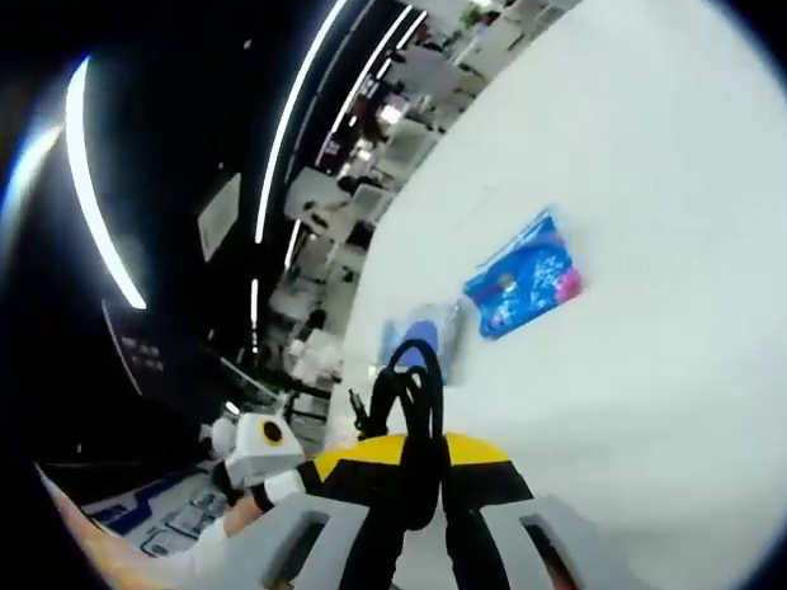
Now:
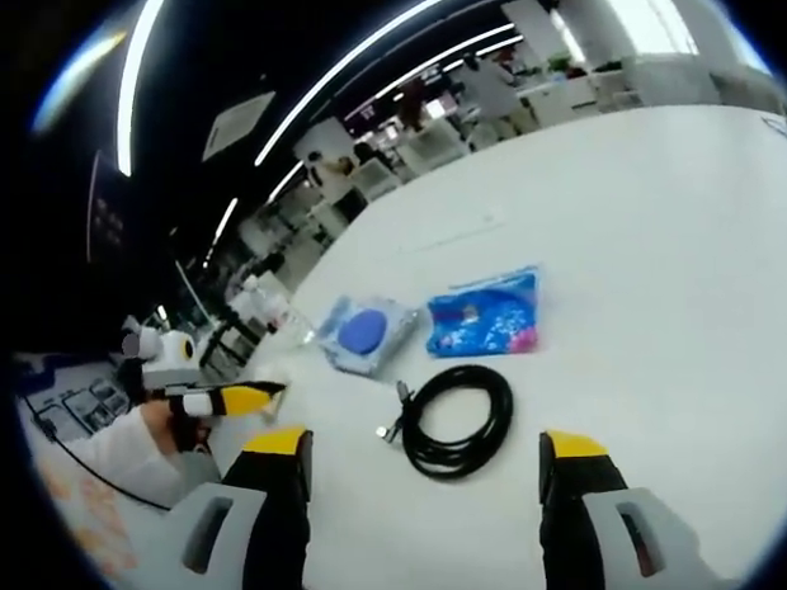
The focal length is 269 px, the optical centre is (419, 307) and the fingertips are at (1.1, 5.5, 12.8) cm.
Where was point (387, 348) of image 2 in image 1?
[446, 350]
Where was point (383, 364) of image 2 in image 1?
[449, 367]
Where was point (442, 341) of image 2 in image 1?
[493, 321]
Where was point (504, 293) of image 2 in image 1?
[530, 247]
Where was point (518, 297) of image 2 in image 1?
[544, 245]
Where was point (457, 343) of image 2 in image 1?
[507, 316]
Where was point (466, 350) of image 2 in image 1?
[518, 320]
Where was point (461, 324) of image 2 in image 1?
[503, 296]
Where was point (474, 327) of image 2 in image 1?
[516, 294]
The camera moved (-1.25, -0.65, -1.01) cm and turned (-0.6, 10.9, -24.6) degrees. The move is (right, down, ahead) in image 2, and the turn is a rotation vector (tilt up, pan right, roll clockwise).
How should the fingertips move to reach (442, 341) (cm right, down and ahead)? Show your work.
In image 1: (493, 321)
Lens distortion: too large to triangulate
Estimated depth ≈ 29.6 cm
Right of the camera ≈ 2.5 cm
Down from the camera ≈ 3.9 cm
Offset = (right, down, depth) - fingertips = (2.5, 3.9, 29.6) - (1.1, 5.5, 12.8) = (1.4, -1.6, 16.8) cm
Between the fingers? no
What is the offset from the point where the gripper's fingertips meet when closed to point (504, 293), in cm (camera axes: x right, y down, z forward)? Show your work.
In image 1: (530, 247)
Lens distortion: too large to triangulate
Estimated depth ≈ 27.1 cm
Right of the camera ≈ 8.9 cm
Down from the camera ≈ -1.4 cm
Offset = (right, down, depth) - fingertips = (8.9, -1.4, 27.1) - (1.1, 5.5, 12.8) = (7.8, -6.9, 14.3) cm
Between the fingers? no
